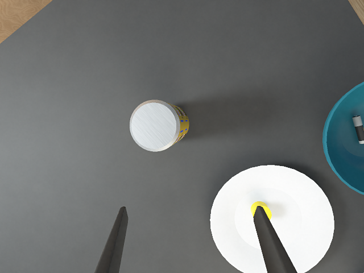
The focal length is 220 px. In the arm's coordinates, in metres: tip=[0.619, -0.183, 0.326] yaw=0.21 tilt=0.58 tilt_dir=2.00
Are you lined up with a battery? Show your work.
Battery: pixel (358, 128)
Going straight down, the gripper lands at: (204, 150)
Offset right in the picture ≈ 0.240 m
Offset up in the picture ≈ 0.041 m
Picture right, in the arm's axes = (cos(yaw), sin(yaw)) = (cos(0.21), sin(0.21)) = (0.978, 0.208)
Picture up, in the arm's axes = (-sin(yaw), cos(yaw)) = (-0.208, 0.978)
Move = offset right × picture right + offset up × picture up = 0.240 × (0.978, 0.208) + 0.041 × (-0.208, 0.978) = (0.226, 0.090) m
Goal = tip + move = (0.619, -0.183) + (0.226, 0.090) = (0.845, -0.093) m
Length of the move = √(0.226² + 0.090²) = 0.243 m
Lined up (within 0.02 m)? 0.243 ≥ 0.02, so no
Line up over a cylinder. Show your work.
Cylinder: pixel (265, 206)
Going straight down, the gripper lands at: (204, 150)
Offset right in the picture ≈ 0.100 m
Offset up in the picture ≈ -0.088 m
Picture right, in the arm's axes = (cos(yaw), sin(yaw)) = (cos(0.21), sin(0.21)) = (0.978, 0.208)
Picture up, in the arm's axes = (-sin(yaw), cos(yaw)) = (-0.208, 0.978)
Move = offset right × picture right + offset up × picture up = 0.100 × (0.978, 0.208) + (-0.088) × (-0.208, 0.978) = (0.116, -0.065) m
Goal = tip + move = (0.619, -0.183) + (0.116, -0.065) = (0.735, -0.248) m
Length of the move = √(0.116² + (-0.065)²) = 0.133 m
Lined up already (within 0.02 m)? 0.133 ≥ 0.02, so no
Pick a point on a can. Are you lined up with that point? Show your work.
Can: pixel (158, 125)
Going straight down, the gripper lands at: (204, 150)
Offset right in the picture ≈ -0.054 m
Offset up in the picture ≈ 0.048 m
Picture right, in the arm's axes = (cos(yaw), sin(yaw)) = (cos(0.21), sin(0.21)) = (0.978, 0.208)
Picture up, in the arm's axes = (-sin(yaw), cos(yaw)) = (-0.208, 0.978)
Move = offset right × picture right + offset up × picture up = -0.054 × (0.978, 0.208) + 0.048 × (-0.208, 0.978) = (-0.063, 0.036) m
Goal = tip + move = (0.619, -0.183) + (-0.063, 0.036) = (0.556, -0.147) m
Length of the move = √((-0.063)² + 0.036²) = 0.073 m
Lined up (within 0.02 m)? 0.073 ≥ 0.02, so no
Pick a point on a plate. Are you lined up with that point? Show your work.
Plate: pixel (290, 219)
Going straight down, the gripper lands at: (204, 150)
Offset right in the picture ≈ 0.146 m
Offset up in the picture ≈ -0.116 m
Picture right, in the arm's axes = (cos(yaw), sin(yaw)) = (cos(0.21), sin(0.21)) = (0.978, 0.208)
Picture up, in the arm's axes = (-sin(yaw), cos(yaw)) = (-0.208, 0.978)
Move = offset right × picture right + offset up × picture up = 0.146 × (0.978, 0.208) + (-0.116) × (-0.208, 0.978) = (0.167, -0.083) m
Goal = tip + move = (0.619, -0.183) + (0.167, -0.083) = (0.786, -0.266) m
Length of the move = √(0.167² + (-0.083)²) = 0.186 m
Lined up (within 0.02 m)? 0.186 ≥ 0.02, so no
